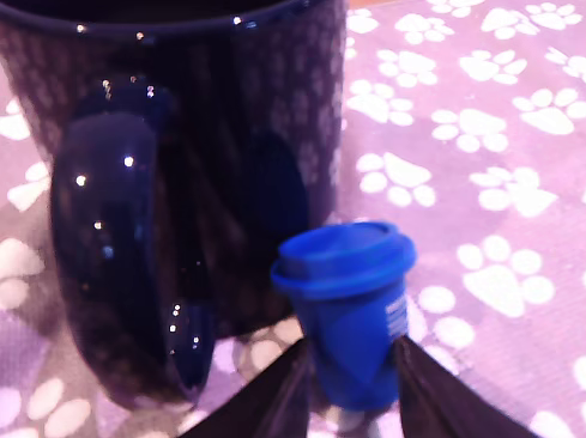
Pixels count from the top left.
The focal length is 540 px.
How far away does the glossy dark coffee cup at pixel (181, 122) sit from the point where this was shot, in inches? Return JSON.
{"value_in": 4.4}

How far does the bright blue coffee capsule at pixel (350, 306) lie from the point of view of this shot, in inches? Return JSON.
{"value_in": 4.8}

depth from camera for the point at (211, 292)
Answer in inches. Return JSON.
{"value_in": 5.8}

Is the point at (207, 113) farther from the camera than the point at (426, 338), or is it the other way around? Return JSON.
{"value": "point at (426, 338)"}

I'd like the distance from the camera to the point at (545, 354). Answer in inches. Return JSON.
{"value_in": 6.2}

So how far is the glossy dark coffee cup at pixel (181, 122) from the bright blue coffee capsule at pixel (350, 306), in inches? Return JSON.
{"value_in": 2.1}

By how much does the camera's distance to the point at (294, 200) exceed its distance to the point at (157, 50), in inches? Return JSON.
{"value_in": 1.5}

